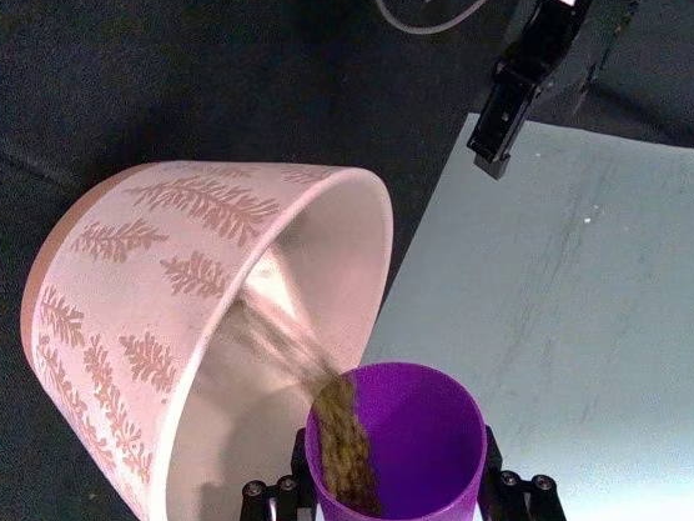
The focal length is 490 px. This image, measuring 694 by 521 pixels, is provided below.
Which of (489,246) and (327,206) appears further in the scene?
(489,246)

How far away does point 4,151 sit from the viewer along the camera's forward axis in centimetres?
12.9

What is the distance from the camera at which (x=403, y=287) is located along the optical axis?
83.5 centimetres

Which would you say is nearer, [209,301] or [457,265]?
[209,301]

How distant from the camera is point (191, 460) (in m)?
0.186

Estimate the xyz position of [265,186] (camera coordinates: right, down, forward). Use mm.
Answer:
(-22, -20, 132)

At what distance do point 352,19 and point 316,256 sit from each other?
0.137 m

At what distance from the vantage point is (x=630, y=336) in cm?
72.5

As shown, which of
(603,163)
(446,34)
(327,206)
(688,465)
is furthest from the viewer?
(603,163)

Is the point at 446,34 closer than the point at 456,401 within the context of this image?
No

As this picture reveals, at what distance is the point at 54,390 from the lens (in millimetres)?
144

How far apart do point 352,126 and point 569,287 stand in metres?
0.584

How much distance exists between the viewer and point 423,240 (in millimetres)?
848

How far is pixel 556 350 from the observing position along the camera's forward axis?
74.6 centimetres

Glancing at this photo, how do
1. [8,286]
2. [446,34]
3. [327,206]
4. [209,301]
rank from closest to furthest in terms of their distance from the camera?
[209,301]
[8,286]
[327,206]
[446,34]

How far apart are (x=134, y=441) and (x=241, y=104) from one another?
14.3cm

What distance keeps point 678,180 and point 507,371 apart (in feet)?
1.352

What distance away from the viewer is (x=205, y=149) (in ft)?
0.650

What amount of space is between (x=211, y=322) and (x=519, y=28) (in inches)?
31.67

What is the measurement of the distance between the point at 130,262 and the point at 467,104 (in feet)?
1.612

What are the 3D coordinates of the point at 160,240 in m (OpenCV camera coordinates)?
(-0.048, -0.005, 0.127)

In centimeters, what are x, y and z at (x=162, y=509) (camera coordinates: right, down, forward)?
(-4.4, 5.9, 11.7)

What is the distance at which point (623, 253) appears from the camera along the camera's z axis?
759 mm
